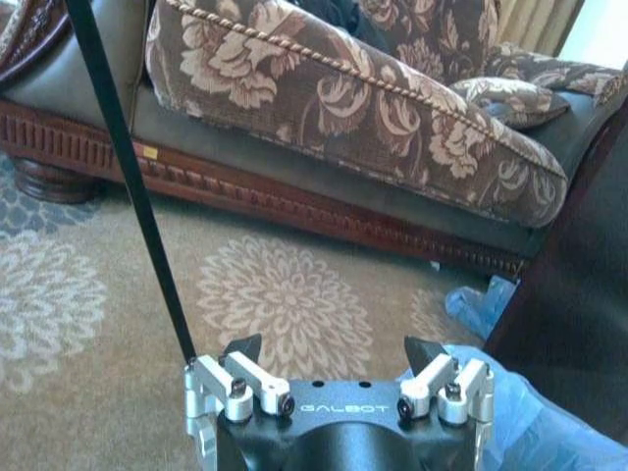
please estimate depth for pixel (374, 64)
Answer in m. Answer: 0.763
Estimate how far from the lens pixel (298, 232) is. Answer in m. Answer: 1.048
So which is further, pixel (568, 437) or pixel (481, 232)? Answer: pixel (481, 232)
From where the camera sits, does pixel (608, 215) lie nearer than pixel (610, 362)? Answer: yes
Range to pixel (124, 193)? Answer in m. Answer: 0.840
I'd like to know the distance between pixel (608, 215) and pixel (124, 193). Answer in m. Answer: 1.154
